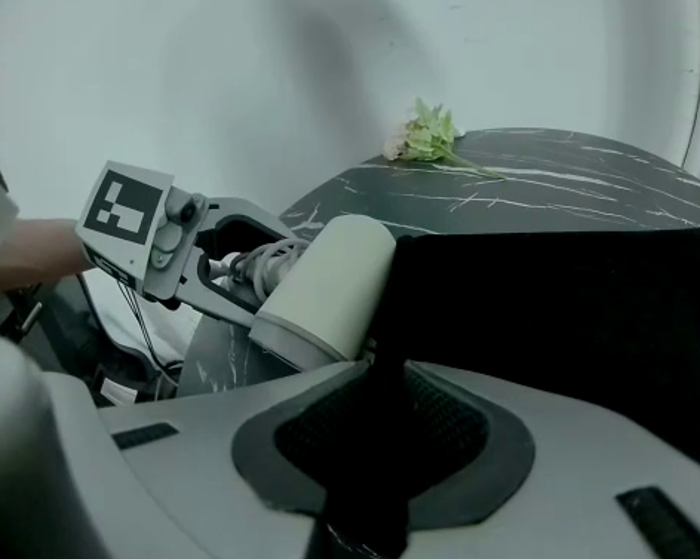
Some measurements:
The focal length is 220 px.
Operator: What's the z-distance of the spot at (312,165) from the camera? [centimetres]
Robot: ~48.1 centimetres
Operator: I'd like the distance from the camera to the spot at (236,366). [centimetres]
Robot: ~20.9 centimetres
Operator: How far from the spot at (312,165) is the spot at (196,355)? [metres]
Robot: ~0.434 metres
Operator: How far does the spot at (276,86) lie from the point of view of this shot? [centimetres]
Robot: ~36.5 centimetres
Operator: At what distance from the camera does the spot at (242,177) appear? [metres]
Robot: ~0.484 metres
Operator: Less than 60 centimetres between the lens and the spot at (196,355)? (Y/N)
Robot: Y
